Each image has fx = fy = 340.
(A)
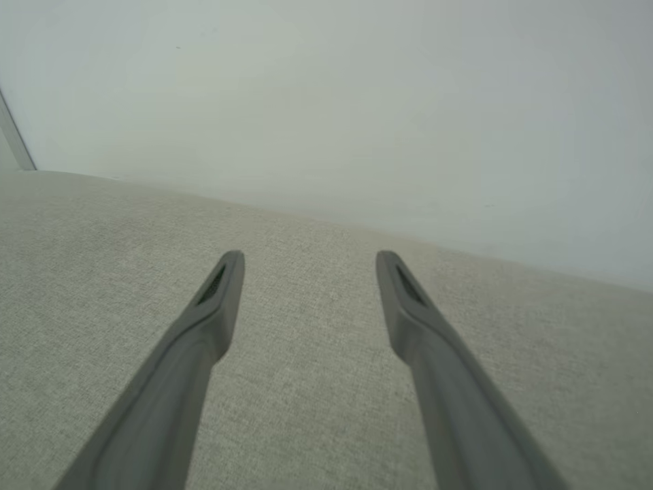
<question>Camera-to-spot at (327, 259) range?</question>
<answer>31.5 cm</answer>
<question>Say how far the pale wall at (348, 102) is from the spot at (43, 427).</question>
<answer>45.8 cm</answer>
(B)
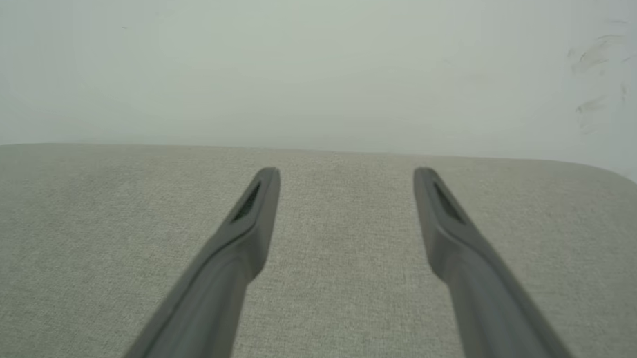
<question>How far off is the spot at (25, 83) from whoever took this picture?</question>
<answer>75.5 cm</answer>
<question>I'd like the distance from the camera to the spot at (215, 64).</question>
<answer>64.8 cm</answer>
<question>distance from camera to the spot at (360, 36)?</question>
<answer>57.3 cm</answer>
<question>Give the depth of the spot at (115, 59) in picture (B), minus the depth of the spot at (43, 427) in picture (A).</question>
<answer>51.5 cm</answer>
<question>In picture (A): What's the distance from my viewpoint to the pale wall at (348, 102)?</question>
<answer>46.0 cm</answer>
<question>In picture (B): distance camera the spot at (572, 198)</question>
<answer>37.5 cm</answer>
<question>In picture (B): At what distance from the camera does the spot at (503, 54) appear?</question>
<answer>54.5 cm</answer>
